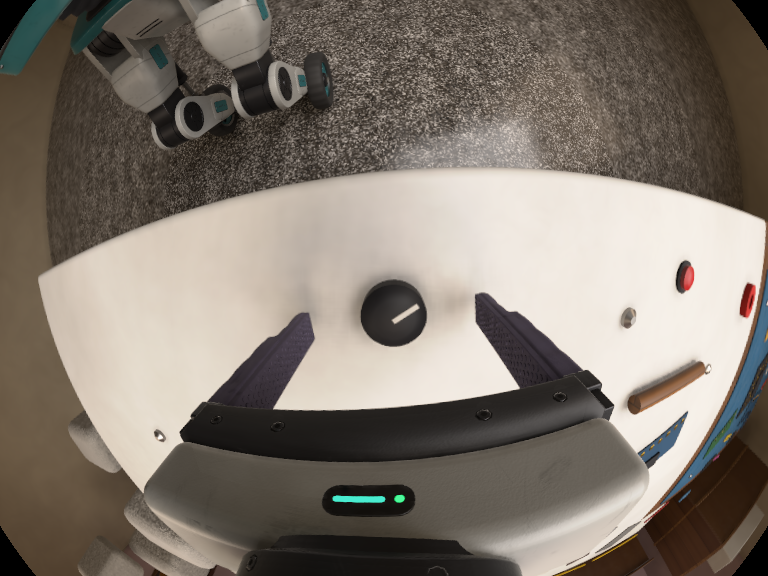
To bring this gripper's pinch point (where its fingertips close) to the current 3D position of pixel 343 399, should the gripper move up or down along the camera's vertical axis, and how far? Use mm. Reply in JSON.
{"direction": "down", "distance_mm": 88}

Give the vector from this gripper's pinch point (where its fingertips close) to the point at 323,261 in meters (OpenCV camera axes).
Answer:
(-0.056, -0.045, 0.011)

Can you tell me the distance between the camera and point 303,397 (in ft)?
0.837

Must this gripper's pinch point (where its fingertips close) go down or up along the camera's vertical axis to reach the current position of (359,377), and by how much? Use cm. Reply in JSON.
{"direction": "down", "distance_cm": 6.1}

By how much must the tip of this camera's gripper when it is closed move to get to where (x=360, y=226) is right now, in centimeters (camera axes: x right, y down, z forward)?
(-2.5, -7.1, 0.4)

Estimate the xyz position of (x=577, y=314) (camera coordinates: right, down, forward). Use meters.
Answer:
(0.194, 0.027, 0.225)

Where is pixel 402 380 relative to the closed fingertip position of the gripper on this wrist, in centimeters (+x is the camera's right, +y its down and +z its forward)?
(1.1, 6.4, 3.9)

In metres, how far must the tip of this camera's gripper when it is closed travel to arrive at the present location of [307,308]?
0.076

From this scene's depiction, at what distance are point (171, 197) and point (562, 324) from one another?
1382mm

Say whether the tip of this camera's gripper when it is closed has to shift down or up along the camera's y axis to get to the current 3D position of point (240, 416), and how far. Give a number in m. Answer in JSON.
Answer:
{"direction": "down", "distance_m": 0.019}

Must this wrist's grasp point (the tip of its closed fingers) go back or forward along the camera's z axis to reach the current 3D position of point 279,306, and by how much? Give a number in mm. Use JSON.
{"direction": "forward", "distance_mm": 23}

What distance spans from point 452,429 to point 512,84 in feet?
3.890

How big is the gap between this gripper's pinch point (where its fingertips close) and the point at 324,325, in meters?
0.065

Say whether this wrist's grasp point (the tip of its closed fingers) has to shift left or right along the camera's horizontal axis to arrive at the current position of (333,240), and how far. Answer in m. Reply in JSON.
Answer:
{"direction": "left", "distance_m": 0.047}

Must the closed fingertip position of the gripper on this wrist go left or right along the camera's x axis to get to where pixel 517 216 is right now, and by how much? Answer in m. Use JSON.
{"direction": "right", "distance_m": 0.105}

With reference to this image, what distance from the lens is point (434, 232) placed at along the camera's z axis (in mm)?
210

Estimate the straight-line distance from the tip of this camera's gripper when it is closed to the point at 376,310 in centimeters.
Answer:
1.5

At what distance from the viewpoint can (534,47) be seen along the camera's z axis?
0.701 m

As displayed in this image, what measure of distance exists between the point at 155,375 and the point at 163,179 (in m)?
1.114

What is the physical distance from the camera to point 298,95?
55.0cm
